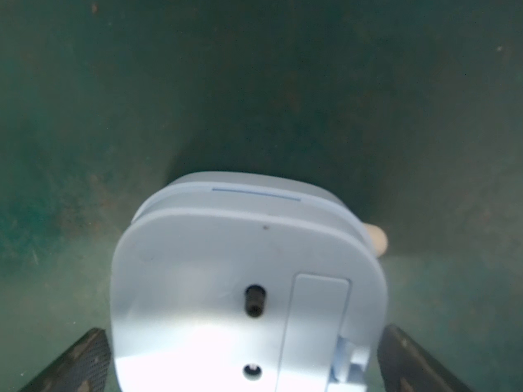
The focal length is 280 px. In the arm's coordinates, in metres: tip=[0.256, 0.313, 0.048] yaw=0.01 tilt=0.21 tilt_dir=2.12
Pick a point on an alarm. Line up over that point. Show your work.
Alarm: pixel (221, 287)
Where the gripper would land: (238, 345)
Error right in the picture ≈ -0.006 m
Error up in the picture ≈ 0.022 m
Picture right, in the arm's axes = (cos(yaw), sin(yaw)) = (cos(0.01), sin(0.01)) = (1.000, 0.010)
Picture up, in the arm's axes = (-sin(yaw), cos(yaw)) = (-0.010, 1.000)
Move = error right × picture right + error up × picture up = -0.006 × (1.000, 0.010) + 0.022 × (-0.010, 1.000) = (-0.006, 0.022) m
Target = tip + move = (0.256, 0.313) + (-0.006, 0.022) = (0.250, 0.335) m
Length of the move = √((-0.006)² + 0.022²) = 0.023 m
Already lined up (within 0.02 m)? 0.023 ≥ 0.02, so no
